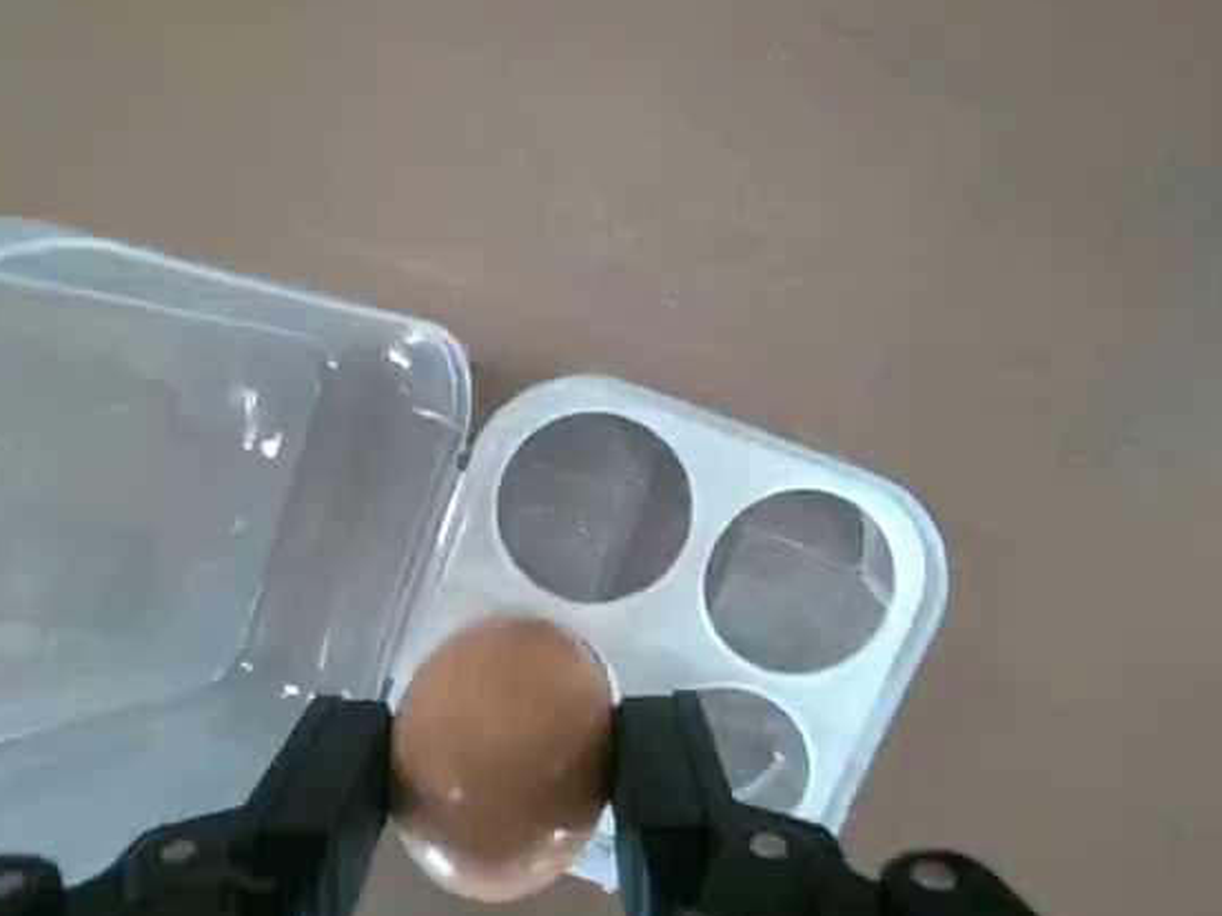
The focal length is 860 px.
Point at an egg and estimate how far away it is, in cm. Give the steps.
Position in the image: (502, 728)
Opposite edges: (493, 901), (508, 616)
Span in pixels = √((508 - 493)² + (901 - 616)²) = 285 px
Physical span ≈ 4.2 cm
Depth = focal length × physical span / span in pixels = 860 × 4.2 / 285 = 12.7 cm
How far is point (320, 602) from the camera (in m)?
0.177
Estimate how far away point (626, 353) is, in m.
0.203
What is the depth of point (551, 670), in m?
0.130
